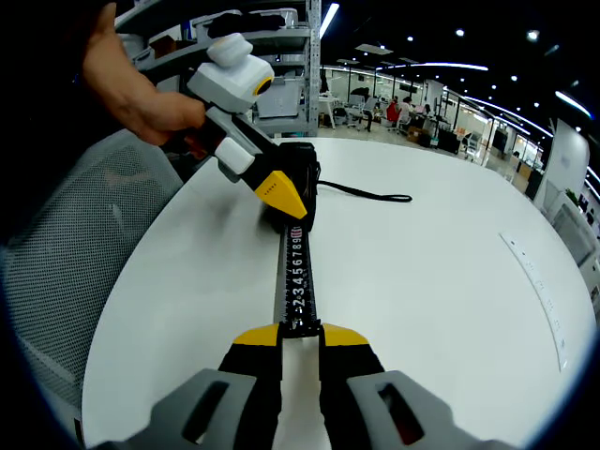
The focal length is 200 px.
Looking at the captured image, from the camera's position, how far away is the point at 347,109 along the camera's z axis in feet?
12.714

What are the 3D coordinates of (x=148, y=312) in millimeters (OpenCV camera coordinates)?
(-146, 77, 134)

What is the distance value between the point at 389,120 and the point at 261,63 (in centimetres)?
551.3

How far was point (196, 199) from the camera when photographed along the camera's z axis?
28.2 cm

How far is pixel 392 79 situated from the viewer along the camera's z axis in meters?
4.160

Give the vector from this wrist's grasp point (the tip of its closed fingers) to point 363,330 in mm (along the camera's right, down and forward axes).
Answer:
(43, 15, 11)

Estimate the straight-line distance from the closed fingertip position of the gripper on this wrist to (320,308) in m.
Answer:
0.029

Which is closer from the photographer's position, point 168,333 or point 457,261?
point 168,333

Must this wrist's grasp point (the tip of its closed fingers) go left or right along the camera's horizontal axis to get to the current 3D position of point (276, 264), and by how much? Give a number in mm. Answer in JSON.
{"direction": "left", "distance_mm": 30}

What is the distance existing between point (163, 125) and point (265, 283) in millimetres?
173

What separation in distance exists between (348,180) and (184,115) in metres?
0.270

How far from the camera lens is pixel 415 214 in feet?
0.840

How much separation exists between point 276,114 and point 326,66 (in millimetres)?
5645

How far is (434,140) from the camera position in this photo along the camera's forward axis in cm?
346.1

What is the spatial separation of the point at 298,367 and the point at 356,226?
0.554ft

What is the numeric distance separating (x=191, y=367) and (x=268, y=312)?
0.080 m

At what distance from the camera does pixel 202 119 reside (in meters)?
0.135

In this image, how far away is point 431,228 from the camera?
23.2 cm

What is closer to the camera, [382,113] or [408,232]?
[408,232]

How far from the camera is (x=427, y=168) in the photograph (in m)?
0.414

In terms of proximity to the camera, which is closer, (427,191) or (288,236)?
(288,236)

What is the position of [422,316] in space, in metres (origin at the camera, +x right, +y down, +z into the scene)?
(0.105, 0.074, 0.140)

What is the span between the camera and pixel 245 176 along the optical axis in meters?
0.159

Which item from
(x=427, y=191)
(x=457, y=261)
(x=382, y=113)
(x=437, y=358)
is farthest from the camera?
(x=382, y=113)

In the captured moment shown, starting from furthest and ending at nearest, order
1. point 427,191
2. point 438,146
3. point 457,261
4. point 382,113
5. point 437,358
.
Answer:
point 382,113
point 438,146
point 427,191
point 457,261
point 437,358

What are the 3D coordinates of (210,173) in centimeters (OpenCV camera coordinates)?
(-18.5, -11.6, 35.4)

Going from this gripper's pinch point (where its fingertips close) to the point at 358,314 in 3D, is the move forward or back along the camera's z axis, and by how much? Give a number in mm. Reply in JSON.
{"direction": "forward", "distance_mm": 22}
